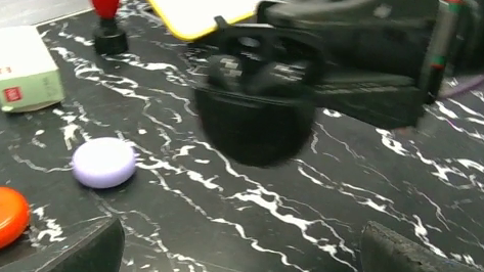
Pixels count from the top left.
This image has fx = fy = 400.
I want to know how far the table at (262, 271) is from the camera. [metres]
0.276 m from the camera.
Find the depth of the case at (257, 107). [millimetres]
Close to 135 mm.
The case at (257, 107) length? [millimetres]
I make the case at (257, 107) about 40 mm.
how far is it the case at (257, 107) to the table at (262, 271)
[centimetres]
Roughly 16.6 cm.
